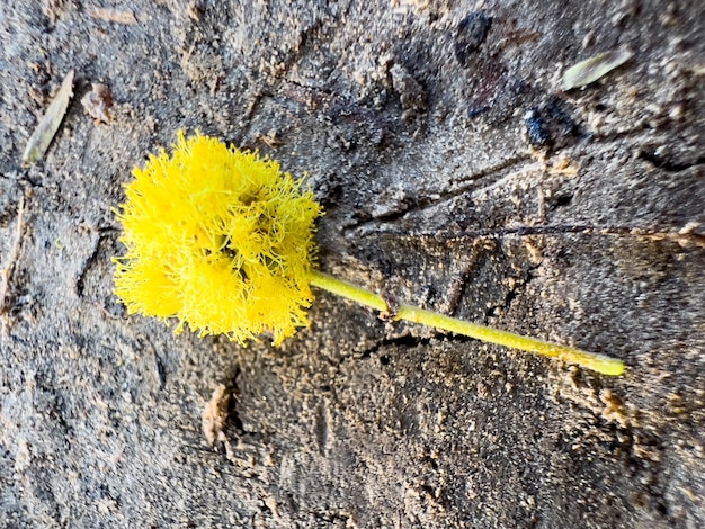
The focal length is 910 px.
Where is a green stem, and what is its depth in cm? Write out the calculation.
Location: (469, 326)
Edge pixels: (311, 281), (622, 371)
Size in the image = √((622 - 311)² + (371 - 281)²) = 324 px
Actual size ≈ 1.8 cm
Distance from the camera = focal length × actual size / size in the image = 910 × 1.8 / 324 = 5.1 cm
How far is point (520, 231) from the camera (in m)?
0.052
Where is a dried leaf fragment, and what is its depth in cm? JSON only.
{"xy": [48, 123], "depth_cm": 5.8}
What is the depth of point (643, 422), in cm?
5.1
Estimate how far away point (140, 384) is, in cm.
5.6
